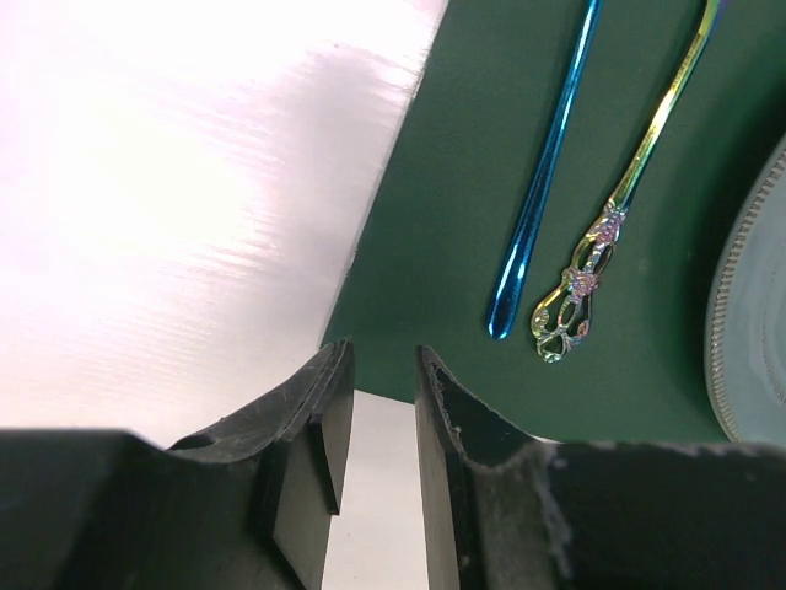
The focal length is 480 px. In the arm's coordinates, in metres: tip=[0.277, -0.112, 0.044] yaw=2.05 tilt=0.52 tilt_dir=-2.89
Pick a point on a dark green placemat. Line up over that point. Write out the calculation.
Dark green placemat: pixel (419, 283)
Going straight down, the gripper lands at: (375, 305)
Offset right in the image ≈ 0.017 m
Offset up in the image ≈ 0.009 m
Image right, in the arm's axes = (cos(yaw), sin(yaw)) = (cos(2.05), sin(2.05)) = (-0.461, 0.887)
Image up, in the arm's axes = (-sin(yaw), cos(yaw)) = (-0.887, -0.461)
Move = offset right · image right + offset up · image up = 0.017 · (-0.461, 0.887) + 0.009 · (-0.887, -0.461) = (-0.016, 0.011) m
New position = tip + move = (0.277, -0.112) + (-0.016, 0.011) = (0.261, -0.101) m
Distance to move = √((-0.016)² + 0.011²) = 0.019 m
Already lined up (within 0.02 m)? 0.019 < 0.02, so yes
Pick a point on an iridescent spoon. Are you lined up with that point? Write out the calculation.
Iridescent spoon: pixel (571, 298)
Going straight down, the gripper lands at: (375, 305)
Offset right in the image ≈ 0.078 m
Offset up in the image ≈ 0.001 m
Image right, in the arm's axes = (cos(yaw), sin(yaw)) = (cos(2.05), sin(2.05)) = (-0.461, 0.887)
Image up, in the arm's axes = (-sin(yaw), cos(yaw)) = (-0.887, -0.461)
Move = offset right · image right + offset up · image up = 0.078 · (-0.461, 0.887) + 0.001 · (-0.887, -0.461) = (-0.037, 0.069) m
New position = tip + move = (0.277, -0.112) + (-0.037, 0.069) = (0.240, -0.043) m
Distance to move = √((-0.037)² + 0.069²) = 0.078 m
Lined up (within 0.02 m)? 0.078 ≥ 0.02, so no
